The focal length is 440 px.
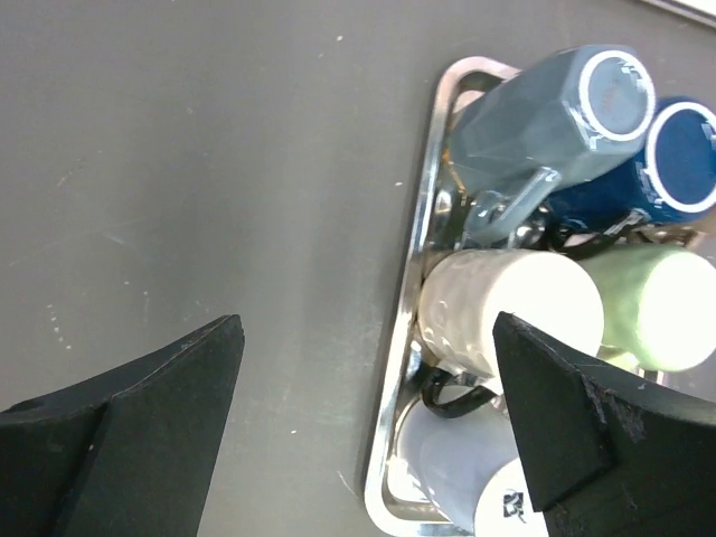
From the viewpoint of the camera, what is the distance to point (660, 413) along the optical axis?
0.215ft

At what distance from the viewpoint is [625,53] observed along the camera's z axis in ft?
0.742

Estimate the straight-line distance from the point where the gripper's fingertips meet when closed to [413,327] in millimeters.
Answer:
168

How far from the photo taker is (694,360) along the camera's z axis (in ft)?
0.898

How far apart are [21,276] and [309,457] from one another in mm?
207

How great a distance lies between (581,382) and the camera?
8.7 centimetres

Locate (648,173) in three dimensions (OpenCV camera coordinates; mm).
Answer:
(175, -59, 266)

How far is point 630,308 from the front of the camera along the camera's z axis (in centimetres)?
26.6

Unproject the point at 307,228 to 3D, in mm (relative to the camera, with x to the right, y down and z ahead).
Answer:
(-38, -27, 293)

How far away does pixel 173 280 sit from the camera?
0.270m

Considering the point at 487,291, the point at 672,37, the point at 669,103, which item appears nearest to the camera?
the point at 487,291

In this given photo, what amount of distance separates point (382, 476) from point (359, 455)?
0.021 metres

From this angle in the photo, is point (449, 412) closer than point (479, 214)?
Yes

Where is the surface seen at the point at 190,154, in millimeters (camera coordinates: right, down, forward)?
(-108, -71, 271)

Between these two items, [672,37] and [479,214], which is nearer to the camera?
[479,214]

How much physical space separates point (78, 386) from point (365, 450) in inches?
9.82

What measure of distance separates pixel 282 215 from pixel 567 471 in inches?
9.13

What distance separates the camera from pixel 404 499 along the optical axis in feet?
1.029

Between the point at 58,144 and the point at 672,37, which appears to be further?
the point at 672,37

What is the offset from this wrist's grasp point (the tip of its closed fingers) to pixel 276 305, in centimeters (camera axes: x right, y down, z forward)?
(-5.8, 0.5, 13.9)

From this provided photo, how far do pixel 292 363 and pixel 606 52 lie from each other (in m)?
0.255

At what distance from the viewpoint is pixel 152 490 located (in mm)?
90

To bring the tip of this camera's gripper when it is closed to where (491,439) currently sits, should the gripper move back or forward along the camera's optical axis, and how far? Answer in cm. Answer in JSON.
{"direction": "forward", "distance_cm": 10.6}

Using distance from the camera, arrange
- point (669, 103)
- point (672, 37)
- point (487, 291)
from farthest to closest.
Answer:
point (672, 37), point (669, 103), point (487, 291)

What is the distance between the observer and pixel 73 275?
0.254 m

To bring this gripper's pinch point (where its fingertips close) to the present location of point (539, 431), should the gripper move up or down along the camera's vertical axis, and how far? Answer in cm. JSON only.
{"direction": "down", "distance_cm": 2.1}

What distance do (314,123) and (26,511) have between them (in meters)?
0.267
